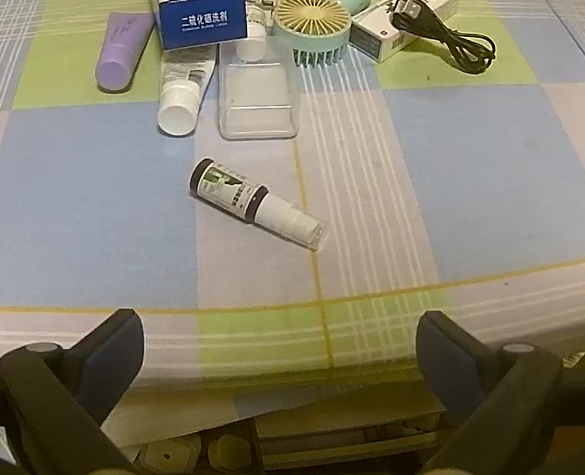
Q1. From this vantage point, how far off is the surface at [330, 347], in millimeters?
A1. 319 mm.

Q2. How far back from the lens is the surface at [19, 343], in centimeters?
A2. 30.4 cm.

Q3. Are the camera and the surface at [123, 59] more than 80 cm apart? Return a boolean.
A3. False

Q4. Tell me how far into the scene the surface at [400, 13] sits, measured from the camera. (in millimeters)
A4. 433 mm.

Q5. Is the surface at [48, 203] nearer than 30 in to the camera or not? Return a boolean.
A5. True

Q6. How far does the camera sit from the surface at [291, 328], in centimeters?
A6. 32.5 cm.

